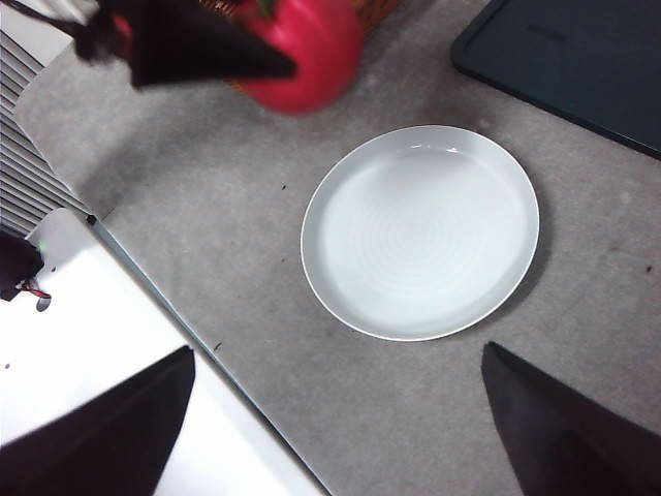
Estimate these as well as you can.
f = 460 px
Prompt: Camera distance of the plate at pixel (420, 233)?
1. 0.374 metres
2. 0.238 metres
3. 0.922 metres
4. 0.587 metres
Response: 1. 0.374 metres

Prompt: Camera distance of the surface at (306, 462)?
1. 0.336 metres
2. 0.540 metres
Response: 1. 0.336 metres

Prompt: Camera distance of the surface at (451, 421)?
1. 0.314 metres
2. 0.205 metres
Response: 1. 0.314 metres

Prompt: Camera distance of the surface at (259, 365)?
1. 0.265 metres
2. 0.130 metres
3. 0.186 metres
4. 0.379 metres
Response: 4. 0.379 metres

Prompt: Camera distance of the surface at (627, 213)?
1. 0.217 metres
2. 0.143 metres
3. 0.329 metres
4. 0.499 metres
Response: 3. 0.329 metres

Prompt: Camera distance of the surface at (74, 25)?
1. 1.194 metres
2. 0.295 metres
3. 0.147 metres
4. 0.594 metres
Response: 2. 0.295 metres

